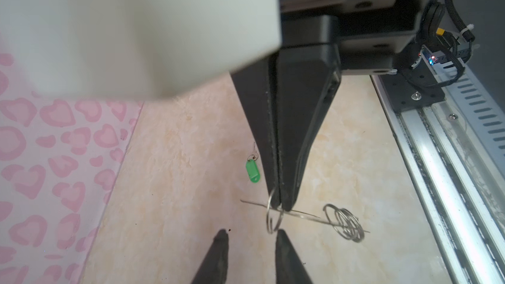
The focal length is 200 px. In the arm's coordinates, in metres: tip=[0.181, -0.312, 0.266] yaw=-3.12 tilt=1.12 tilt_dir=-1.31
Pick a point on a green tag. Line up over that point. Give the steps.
Green tag: pixel (254, 170)
Where the gripper would land: (326, 261)
Error right in the image ≈ -0.106 m
Error up in the image ≈ 0.149 m
Image right, in the arm's axes = (cos(yaw), sin(yaw)) = (cos(-3.12), sin(-3.12)) = (-1.000, -0.022)
Image up, in the arm's axes = (-sin(yaw), cos(yaw)) = (0.022, -1.000)
Move = error right × image right + error up × image up = -0.106 × (-1.000, -0.022) + 0.149 × (0.022, -1.000) = (0.109, -0.147) m
New position = tip + move = (0.181, -0.312) + (0.109, -0.147) = (0.290, -0.459) m
Length of the move = √(0.109² + (-0.147)²) = 0.183 m
Lined up to begin with (within 0.02 m)? 0.183 ≥ 0.02, so no
